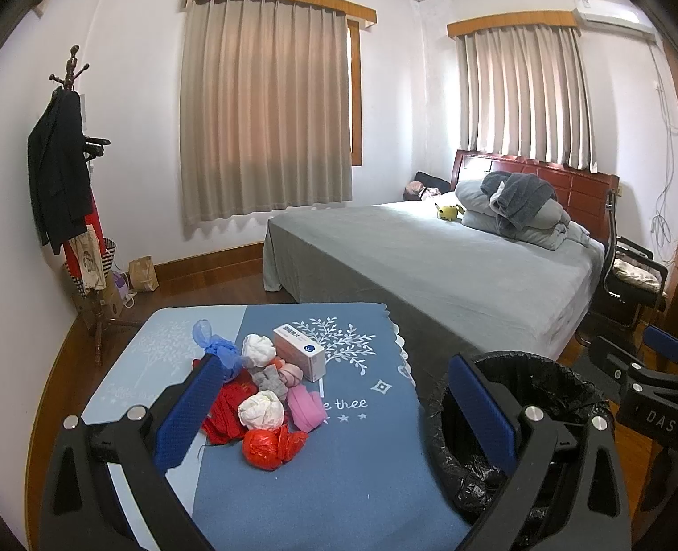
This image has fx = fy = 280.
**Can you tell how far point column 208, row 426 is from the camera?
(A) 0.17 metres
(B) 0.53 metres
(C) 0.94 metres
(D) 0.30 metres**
D

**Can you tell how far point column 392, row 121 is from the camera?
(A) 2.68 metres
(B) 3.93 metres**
A

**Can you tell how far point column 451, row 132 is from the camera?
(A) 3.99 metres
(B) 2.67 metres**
B

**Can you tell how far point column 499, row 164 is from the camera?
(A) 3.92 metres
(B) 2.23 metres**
B

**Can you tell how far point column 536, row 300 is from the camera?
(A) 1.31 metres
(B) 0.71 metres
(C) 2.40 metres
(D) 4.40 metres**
B

